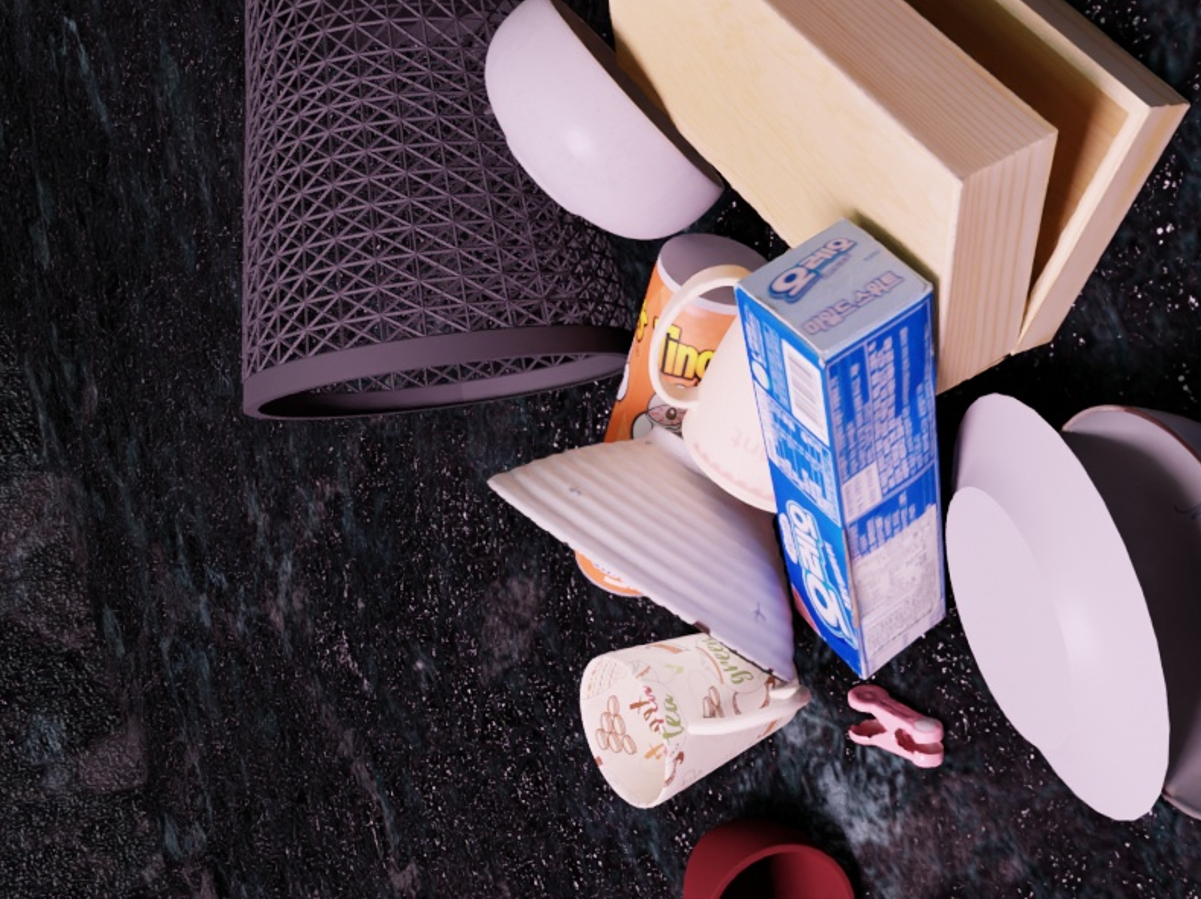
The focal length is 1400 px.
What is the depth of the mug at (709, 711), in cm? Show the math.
Opposite edges: (617, 795), (799, 681)
Actual size parallel to the image plane ~ 11.3 cm
Apparent size = sqrt((799 - 617)**2 + (795 - 681)**2) = 215 px
Depth = focal length * actual size / apparent size = 1400 * 11.3 / 215 = 73.6 cm
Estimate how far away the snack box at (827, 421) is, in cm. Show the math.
Opposite edges: (821, 231), (900, 648)
Actual size parallel to the image plane ~ 17.7 cm
Apparent size = sqrt((900 - 821)**2 + (648 - 231)**2) = 424 px
Depth = focal length * actual size / apparent size = 1400 * 17.7 / 424 = 58.4 cm
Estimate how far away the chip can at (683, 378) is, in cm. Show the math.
Opposite edges: (718, 234), (587, 579)
Actual size parallel to the image plane ~ 20.0 cm
Apparent size = sqrt((718 - 587)**2 + (579 - 234)**2) = 369 px
Depth = focal length * actual size / apparent size = 1400 * 20.0 / 369 = 75.9 cm
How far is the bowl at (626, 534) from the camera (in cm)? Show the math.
Opposite edges: (493, 476), (796, 675)
Actual size parallel to the image plane ~ 17.8 cm
Apparent size = sqrt((796 - 493)**2 + (675 - 476)**2) = 363 px
Depth = focal length * actual size / apparent size = 1400 * 17.8 / 363 = 68.7 cm
